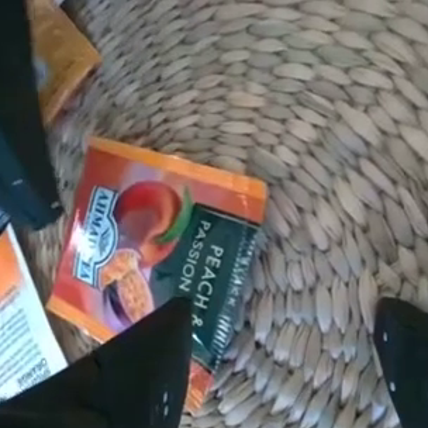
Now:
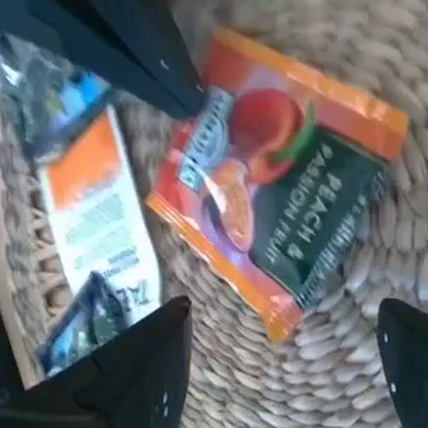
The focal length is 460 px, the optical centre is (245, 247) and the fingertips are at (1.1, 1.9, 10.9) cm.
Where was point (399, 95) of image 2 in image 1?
[262, 159]
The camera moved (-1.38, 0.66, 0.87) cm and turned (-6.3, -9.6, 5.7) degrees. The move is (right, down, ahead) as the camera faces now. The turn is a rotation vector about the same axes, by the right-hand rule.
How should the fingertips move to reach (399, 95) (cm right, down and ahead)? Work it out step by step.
Same point in image 1: (262, 159)
Lens distortion: small
Corrected for the turn = (262, 159) rotated by (6.3, 9.6, -5.7) degrees = (330, 98)
Parallax in x = 330 - 399 = -69 px
Pixels from centre = 330 - 245 = 85 px
Depth = (focal length × move right - pixels from centre × move ahead) / parallax = (460 × (-1.38) - 85 × 0.87) / (-69) = (-634.8 - 73.95) / (-69) = -708.75 / (-69) = 10.3 cm
Right of the camera = (x - centre x) × depth / focal length = (399 - 245) × 10.3 / 460 = 3.4 cm
Down from the camera = (y - centre y) × depth / focal length = (95 - 247) × 10.3 / 460 = -3.4 cm
Offset = (right, down, depth) - fingertips = (3.4, -3.4, 10.3) - (1.1, 1.9, 10.9) = (2.3, -5.3, -0.6) cm
Between the fingers? no
